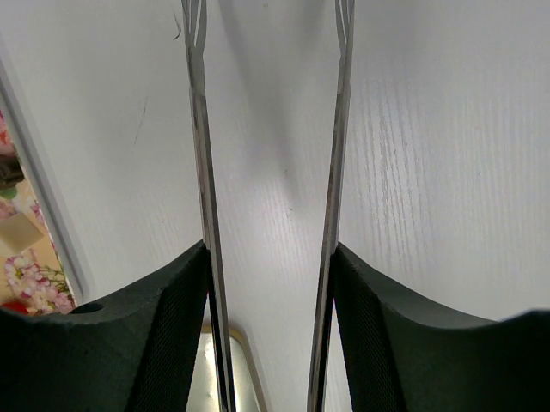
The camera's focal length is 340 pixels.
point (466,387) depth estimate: 5.0 centimetres.
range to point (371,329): 8.6 centimetres.
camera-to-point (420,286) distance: 26.5 centimetres.
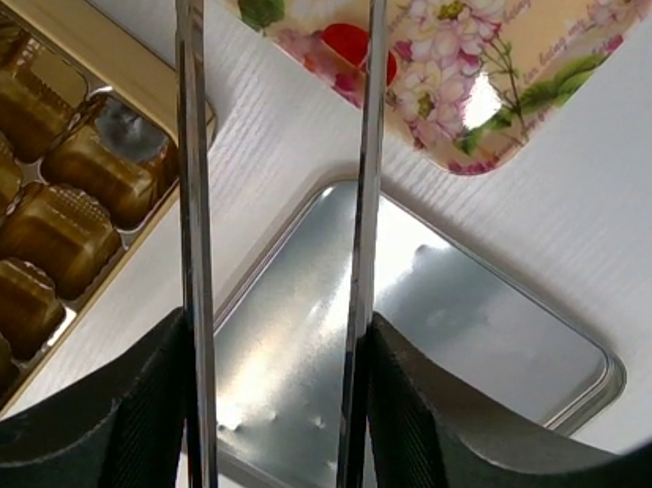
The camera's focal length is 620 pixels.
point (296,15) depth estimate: 24.6 centimetres.
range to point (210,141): 26.9 centimetres.
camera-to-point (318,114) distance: 26.6 centimetres.
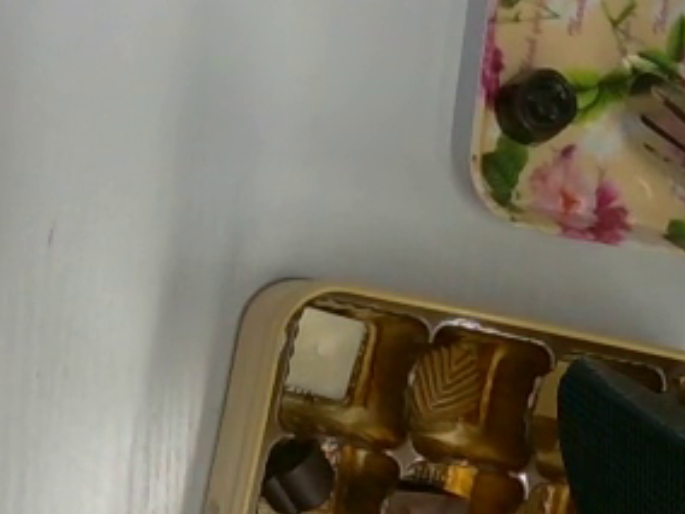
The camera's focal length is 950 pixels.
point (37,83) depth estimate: 31.0 centimetres.
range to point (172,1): 32.3 centimetres.
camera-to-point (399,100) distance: 34.6 centimetres.
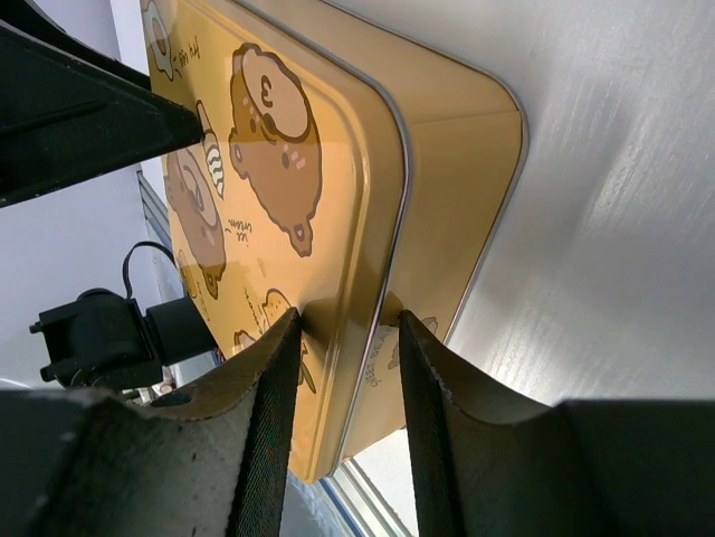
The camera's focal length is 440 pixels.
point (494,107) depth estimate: 12.0 centimetres.
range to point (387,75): 11.5 centimetres.
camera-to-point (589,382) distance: 13.1 centimetres.
